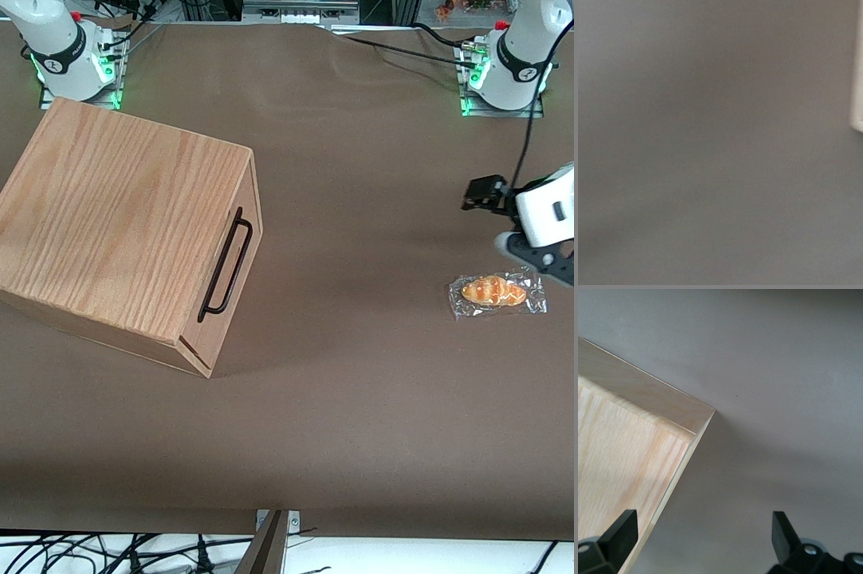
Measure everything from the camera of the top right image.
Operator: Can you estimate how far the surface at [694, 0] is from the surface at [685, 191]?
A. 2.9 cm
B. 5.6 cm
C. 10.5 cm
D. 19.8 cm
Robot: D. 19.8 cm
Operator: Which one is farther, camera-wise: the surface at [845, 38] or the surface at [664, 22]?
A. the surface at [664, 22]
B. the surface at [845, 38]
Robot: B. the surface at [845, 38]
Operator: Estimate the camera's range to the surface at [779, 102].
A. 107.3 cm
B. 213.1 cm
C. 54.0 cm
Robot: C. 54.0 cm
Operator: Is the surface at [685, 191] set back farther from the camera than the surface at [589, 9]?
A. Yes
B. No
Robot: A. Yes
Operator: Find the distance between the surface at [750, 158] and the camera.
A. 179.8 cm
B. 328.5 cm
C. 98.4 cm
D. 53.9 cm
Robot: D. 53.9 cm
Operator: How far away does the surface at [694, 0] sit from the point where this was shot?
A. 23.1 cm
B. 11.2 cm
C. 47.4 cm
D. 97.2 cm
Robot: C. 47.4 cm
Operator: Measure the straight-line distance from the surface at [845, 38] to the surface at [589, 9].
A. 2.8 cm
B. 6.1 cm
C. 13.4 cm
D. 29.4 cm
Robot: D. 29.4 cm
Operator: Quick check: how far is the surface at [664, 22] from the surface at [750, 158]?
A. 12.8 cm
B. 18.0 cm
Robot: B. 18.0 cm
